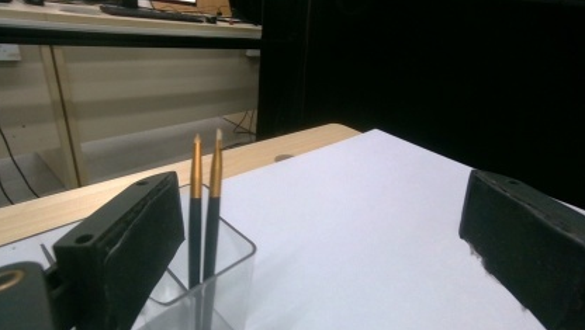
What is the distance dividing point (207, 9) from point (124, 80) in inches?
32.82

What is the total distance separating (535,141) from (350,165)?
2.847ft

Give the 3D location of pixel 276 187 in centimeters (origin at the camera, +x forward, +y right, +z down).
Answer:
(39.7, -2.1, 2.9)

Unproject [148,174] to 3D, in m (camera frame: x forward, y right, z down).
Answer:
(0.413, -0.197, 0.013)

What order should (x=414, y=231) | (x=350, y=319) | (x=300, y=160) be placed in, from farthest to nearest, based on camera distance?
(x=300, y=160), (x=414, y=231), (x=350, y=319)

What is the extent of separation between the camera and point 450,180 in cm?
49.6

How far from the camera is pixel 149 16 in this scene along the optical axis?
1.334 m

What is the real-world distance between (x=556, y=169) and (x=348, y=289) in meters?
1.072

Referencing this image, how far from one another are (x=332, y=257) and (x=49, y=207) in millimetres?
306

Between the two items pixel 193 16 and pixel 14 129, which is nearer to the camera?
pixel 14 129

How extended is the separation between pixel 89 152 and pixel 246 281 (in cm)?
162.3

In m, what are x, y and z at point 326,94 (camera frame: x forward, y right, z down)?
(1.542, 0.174, -0.357)

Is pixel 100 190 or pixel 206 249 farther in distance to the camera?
pixel 100 190

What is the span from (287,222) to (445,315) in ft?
0.557

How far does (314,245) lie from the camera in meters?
0.313

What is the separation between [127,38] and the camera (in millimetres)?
873

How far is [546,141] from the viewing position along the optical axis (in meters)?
0.975

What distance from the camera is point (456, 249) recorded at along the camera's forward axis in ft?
1.119

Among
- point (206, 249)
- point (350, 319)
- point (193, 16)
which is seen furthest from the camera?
point (193, 16)

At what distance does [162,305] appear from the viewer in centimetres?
13.4

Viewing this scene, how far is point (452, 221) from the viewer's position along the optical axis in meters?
0.389

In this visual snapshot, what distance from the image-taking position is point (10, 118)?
1048 mm

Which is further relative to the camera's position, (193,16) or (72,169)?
(193,16)
